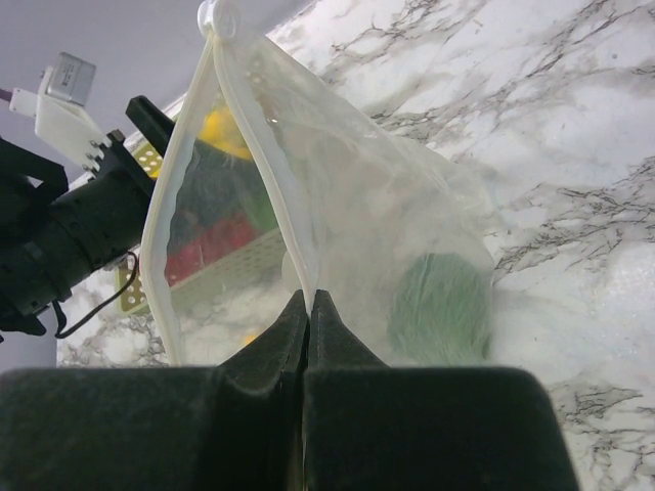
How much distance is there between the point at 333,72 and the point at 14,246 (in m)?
0.363

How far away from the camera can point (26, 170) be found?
0.243m

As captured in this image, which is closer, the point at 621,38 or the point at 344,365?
the point at 344,365

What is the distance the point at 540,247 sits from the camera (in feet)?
1.041

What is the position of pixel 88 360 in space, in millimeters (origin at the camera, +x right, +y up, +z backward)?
(-392, -183, -645)

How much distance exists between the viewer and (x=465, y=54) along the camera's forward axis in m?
0.382

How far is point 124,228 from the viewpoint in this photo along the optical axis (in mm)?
288

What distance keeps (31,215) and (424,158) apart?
0.312 m

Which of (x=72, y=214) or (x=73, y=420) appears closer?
(x=73, y=420)

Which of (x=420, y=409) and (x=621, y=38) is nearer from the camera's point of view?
(x=420, y=409)

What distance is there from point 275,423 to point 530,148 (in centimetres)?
35.0

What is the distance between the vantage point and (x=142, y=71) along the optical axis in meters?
0.583

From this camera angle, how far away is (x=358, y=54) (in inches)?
17.84

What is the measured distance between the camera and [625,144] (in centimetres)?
29.8

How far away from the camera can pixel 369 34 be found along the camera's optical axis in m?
0.450

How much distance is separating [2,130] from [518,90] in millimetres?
755

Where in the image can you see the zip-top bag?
[339, 194]

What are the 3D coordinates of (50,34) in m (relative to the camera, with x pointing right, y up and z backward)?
(-0.353, 0.269, -0.501)
